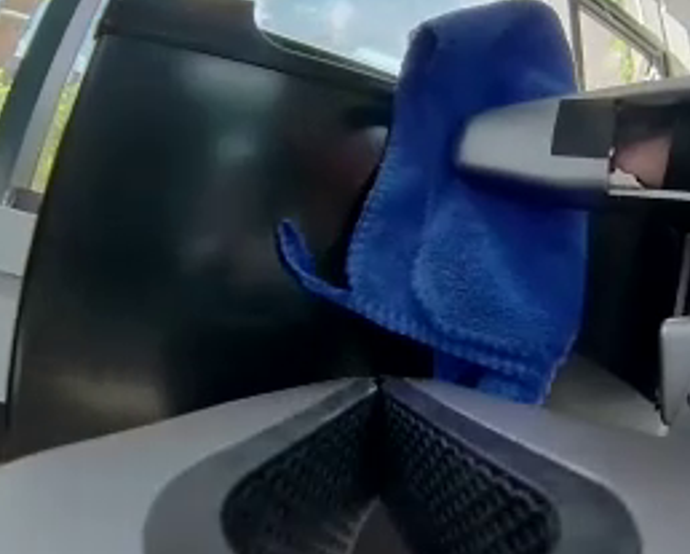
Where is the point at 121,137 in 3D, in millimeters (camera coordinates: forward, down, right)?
(137, -49, -86)

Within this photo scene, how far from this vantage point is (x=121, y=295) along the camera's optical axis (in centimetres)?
14.1

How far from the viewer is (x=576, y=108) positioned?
0.335 ft

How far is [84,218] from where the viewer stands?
0.135 m

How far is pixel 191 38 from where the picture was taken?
5.52 inches

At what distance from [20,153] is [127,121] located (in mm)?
855

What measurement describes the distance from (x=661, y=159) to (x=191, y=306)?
0.162m

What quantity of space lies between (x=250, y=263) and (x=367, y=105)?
0.278 feet

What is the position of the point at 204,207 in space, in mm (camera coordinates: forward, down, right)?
(148, -25, -54)

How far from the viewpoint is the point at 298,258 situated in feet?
0.518

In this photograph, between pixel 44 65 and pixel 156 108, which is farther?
pixel 44 65

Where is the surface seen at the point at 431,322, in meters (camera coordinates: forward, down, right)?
(0.142, 0.017, 0.030)

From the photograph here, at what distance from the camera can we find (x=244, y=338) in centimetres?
15.6

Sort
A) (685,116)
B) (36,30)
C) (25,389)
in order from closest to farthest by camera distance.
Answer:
(685,116)
(25,389)
(36,30)

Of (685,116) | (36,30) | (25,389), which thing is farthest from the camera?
(36,30)

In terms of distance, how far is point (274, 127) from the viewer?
15.4cm

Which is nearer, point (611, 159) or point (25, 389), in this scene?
point (611, 159)

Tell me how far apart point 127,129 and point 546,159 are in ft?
0.492

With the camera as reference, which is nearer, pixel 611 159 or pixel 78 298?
pixel 611 159

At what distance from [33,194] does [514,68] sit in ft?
3.167

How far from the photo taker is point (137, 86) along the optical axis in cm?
13.7

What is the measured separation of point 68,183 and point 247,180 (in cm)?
6.8

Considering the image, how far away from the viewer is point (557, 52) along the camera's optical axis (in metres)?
0.135
